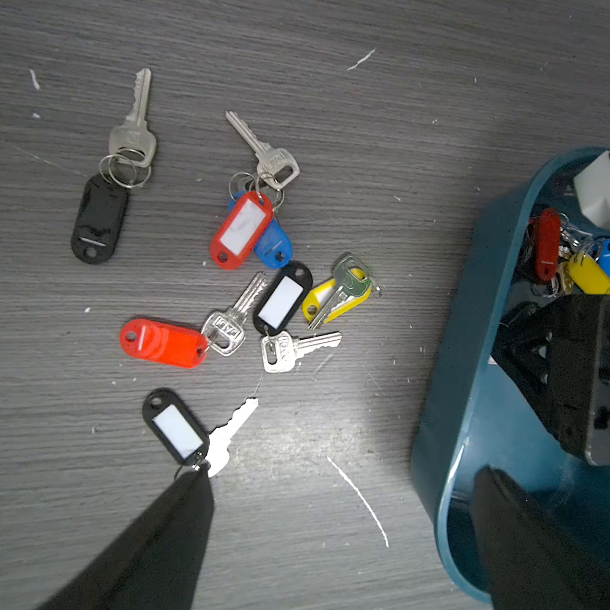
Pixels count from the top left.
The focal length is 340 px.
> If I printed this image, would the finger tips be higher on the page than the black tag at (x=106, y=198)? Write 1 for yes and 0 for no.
0
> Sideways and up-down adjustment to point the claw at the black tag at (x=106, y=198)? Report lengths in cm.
left by 12.9 / up by 4.8
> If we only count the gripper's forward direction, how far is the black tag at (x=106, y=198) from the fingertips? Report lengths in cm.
13.6
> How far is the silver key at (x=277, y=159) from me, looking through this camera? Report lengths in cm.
21.3
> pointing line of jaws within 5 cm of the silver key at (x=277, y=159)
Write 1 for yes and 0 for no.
0
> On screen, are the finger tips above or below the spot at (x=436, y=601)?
above
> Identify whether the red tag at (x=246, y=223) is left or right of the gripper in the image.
left
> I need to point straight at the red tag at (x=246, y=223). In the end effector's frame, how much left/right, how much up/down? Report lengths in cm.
left by 5.2 / up by 3.3
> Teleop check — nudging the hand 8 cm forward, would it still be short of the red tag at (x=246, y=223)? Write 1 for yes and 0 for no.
1
